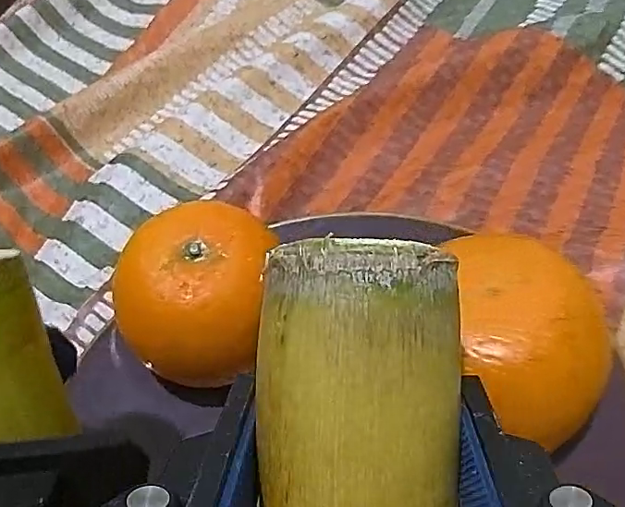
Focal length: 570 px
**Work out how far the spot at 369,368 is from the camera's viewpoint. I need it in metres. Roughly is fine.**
Approximately 0.09 metres.

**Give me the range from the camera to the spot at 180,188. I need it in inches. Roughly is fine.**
It's roughly 10 inches from the lens.

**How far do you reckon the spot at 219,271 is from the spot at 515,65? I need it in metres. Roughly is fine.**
roughly 0.20 metres

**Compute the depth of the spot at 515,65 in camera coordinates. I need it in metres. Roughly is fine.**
The spot at 515,65 sits about 0.27 metres away.

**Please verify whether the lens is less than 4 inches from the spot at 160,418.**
no

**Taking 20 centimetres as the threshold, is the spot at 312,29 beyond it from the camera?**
yes

